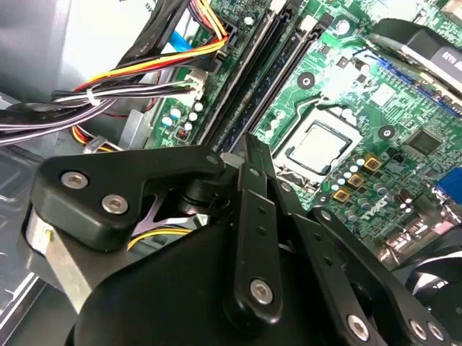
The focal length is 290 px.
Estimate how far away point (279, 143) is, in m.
0.22
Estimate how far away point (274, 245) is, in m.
0.08
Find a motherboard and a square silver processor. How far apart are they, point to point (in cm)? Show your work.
Motherboard: at (347, 84), depth ≈ 19.7 cm
Square silver processor: at (326, 137), depth ≈ 21.4 cm
Gap across the image ≈ 3.6 cm
Depth gap = 21.4 - 19.7 = 1.7 cm
Total distance = sqrt(gap across the image^2 + depth gap^2) = sqrt(3.6^2 + 1.7^2) = 4.0 cm
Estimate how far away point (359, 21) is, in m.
0.17
